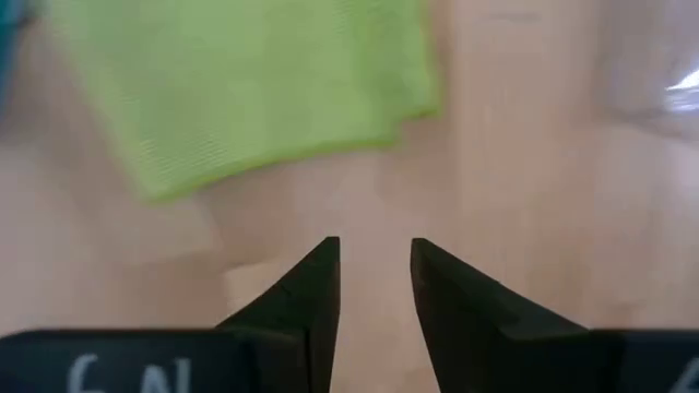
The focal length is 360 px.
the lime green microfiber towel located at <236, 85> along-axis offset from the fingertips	7.5 cm
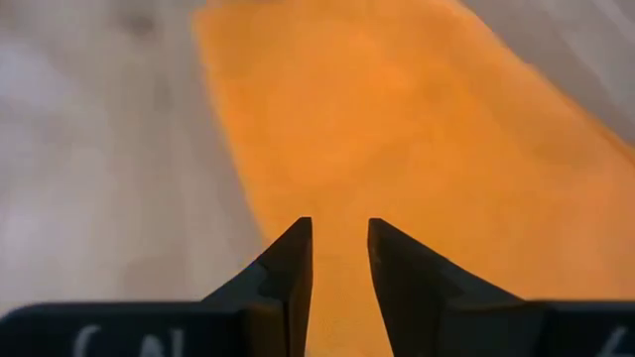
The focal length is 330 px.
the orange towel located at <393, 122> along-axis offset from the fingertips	11.8 cm
